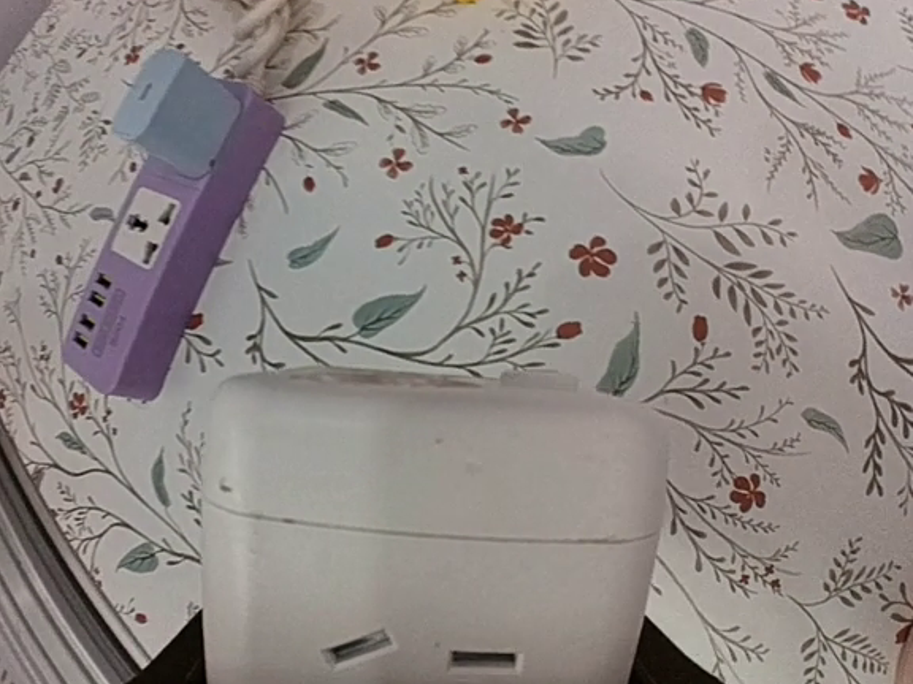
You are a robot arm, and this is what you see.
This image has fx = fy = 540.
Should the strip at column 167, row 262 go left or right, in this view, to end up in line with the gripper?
Right

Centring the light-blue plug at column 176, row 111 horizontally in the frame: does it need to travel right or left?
Right

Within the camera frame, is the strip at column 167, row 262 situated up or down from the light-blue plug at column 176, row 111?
Down

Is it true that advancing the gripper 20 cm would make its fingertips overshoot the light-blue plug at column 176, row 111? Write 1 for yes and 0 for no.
1

